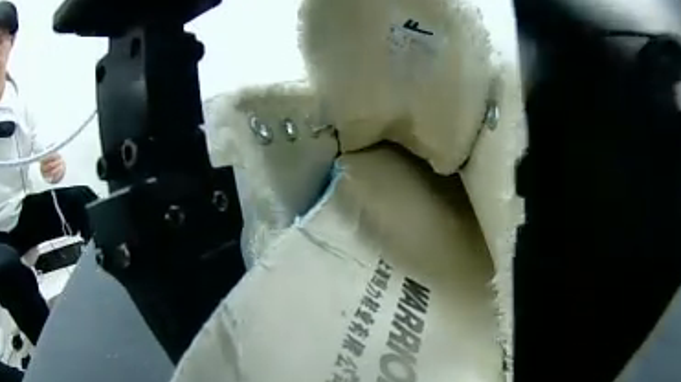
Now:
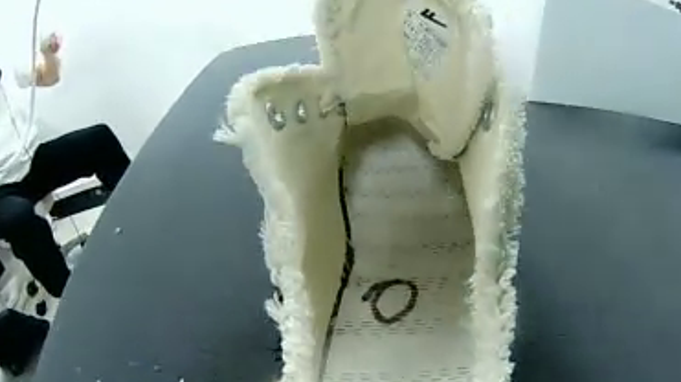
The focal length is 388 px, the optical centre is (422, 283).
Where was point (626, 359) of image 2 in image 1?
[647, 368]
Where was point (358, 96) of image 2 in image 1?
[349, 117]
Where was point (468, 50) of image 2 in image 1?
[462, 50]
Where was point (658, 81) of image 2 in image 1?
hidden
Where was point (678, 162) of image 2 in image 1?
hidden
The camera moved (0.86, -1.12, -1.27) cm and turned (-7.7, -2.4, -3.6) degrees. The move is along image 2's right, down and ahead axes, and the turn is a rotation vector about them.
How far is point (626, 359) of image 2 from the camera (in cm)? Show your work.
In image 1: (647, 368)
Lens distortion: too large to triangulate
Estimated depth ≈ 16.0 cm
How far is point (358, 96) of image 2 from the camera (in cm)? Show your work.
In image 1: (349, 117)
Lens distortion: too large to triangulate
Estimated depth ≈ 15.9 cm
